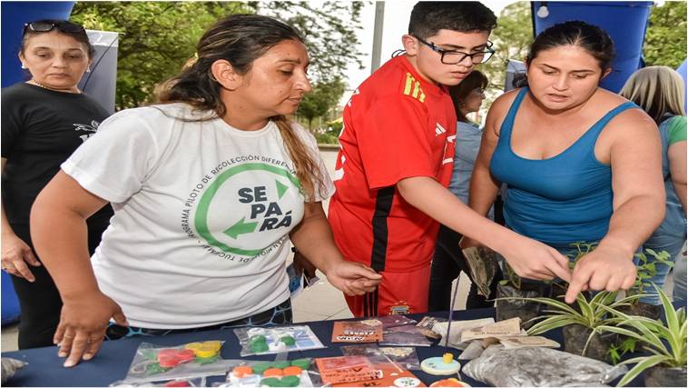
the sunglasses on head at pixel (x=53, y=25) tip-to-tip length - 0.16 metres
